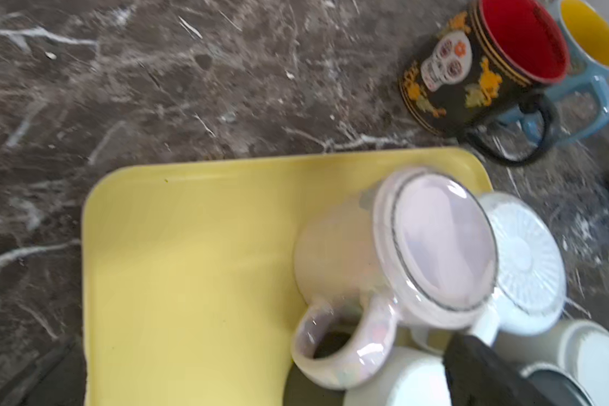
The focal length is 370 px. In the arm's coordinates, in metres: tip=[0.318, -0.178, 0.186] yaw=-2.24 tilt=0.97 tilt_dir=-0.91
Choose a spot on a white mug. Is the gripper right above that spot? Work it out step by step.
White mug: at (397, 257)
Spot straight below the gripper: (177, 352)
Gap right in the image ≈ 0.091 m
Gap up in the image ≈ 0.041 m
Image right, in the arm's axes = (cos(yaw), sin(yaw)) = (cos(-2.24), sin(-2.24)) = (-0.620, -0.784)
Image up, in the arm's axes = (-sin(yaw), cos(yaw)) = (0.784, -0.620)
Move = gap right × image right + gap up × image up = 0.091 × (-0.620, -0.784) + 0.041 × (0.784, -0.620) = (-0.024, -0.097) m
New position = tip + move = (0.318, -0.178) + (-0.024, -0.097) = (0.294, -0.275) m
Distance to move = √((-0.024)² + (-0.097)²) = 0.100 m
Lined up (within 0.02 m)? 0.100 ≥ 0.02, so no
